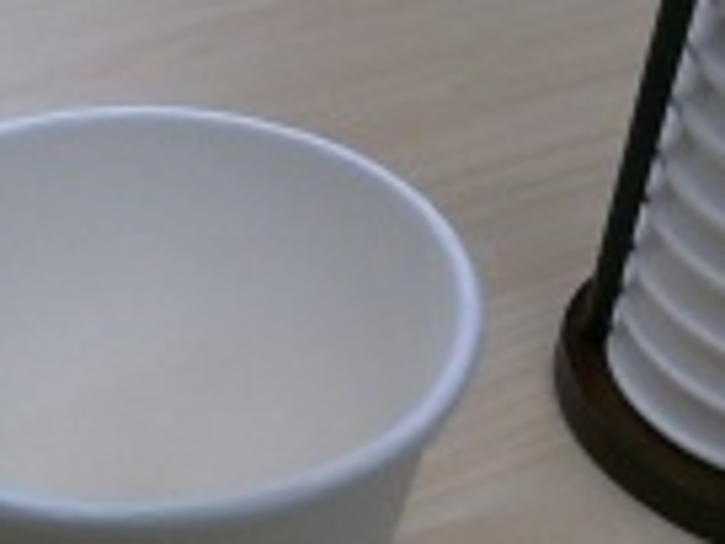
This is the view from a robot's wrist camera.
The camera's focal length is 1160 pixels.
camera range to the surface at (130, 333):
195 mm
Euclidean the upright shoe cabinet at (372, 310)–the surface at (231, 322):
No upright shoe cabinet in view
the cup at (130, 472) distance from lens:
202 mm
